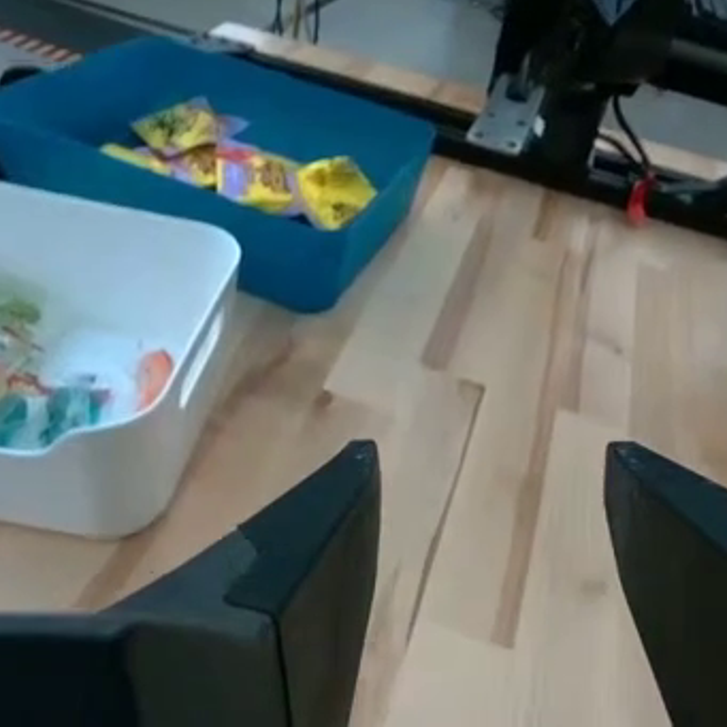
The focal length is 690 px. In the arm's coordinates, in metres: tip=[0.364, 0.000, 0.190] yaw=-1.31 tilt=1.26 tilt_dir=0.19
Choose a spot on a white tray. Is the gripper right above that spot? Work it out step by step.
White tray: pixel (67, 280)
Going straight down, the gripper lands: below the image
Gap right in the image ≈ -0.176 m
Gap up in the image ≈ 0.232 m
Image right, in the arm's axes = (cos(yaw), sin(yaw)) = (cos(-1.31), sin(-1.31)) = (0.258, -0.966)
Image up, in the arm's axes = (-sin(yaw), cos(yaw)) = (0.966, 0.258)
Move = gap right × image right + gap up × image up = -0.176 × (0.258, -0.966) + 0.232 × (0.966, 0.258) = (0.179, 0.230) m
Target = tip + move = (0.364, 0.000) + (0.179, 0.230) = (0.543, 0.230) m
Length of the move = √(0.179² + 0.230²) = 0.291 m
Lined up (within 0.02 m)? 0.291 ≥ 0.02, so no
